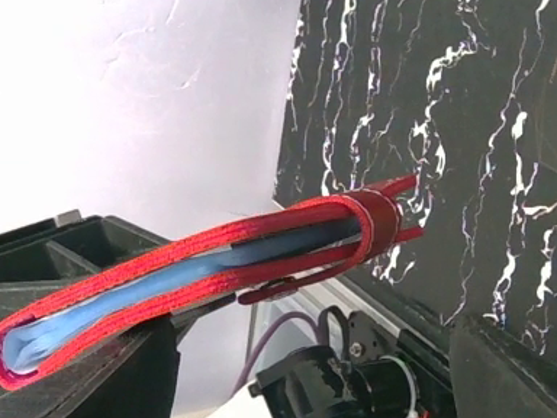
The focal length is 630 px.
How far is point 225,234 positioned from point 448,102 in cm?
45.6

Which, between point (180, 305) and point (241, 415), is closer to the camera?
point (180, 305)

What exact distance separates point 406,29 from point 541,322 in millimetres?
287

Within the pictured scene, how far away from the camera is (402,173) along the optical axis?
588mm

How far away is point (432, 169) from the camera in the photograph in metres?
0.551

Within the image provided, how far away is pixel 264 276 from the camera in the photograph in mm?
117

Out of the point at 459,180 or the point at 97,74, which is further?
the point at 97,74

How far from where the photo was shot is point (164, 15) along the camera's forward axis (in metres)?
0.682

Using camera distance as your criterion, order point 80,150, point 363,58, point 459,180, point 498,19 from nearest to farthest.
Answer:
1. point 498,19
2. point 459,180
3. point 363,58
4. point 80,150

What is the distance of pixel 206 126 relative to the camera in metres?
0.749

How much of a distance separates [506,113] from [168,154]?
1.310ft

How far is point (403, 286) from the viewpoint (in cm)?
58.9

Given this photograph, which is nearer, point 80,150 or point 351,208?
point 351,208

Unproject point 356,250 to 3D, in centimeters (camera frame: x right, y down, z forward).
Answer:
(1.5, 0.8, 12.1)

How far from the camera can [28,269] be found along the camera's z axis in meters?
0.226

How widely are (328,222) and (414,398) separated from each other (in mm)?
474

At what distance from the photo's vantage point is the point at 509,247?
476 millimetres

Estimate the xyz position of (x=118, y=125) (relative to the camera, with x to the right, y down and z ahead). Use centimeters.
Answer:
(-17.2, -9.0, 70.0)

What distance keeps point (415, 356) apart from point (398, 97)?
0.241m

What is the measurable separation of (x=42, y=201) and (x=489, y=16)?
48.3cm

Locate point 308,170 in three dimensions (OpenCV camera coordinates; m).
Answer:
(0.036, -0.044, 0.734)

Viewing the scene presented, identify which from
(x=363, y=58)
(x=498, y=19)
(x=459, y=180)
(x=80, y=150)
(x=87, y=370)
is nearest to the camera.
(x=87, y=370)

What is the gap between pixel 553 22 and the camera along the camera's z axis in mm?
438
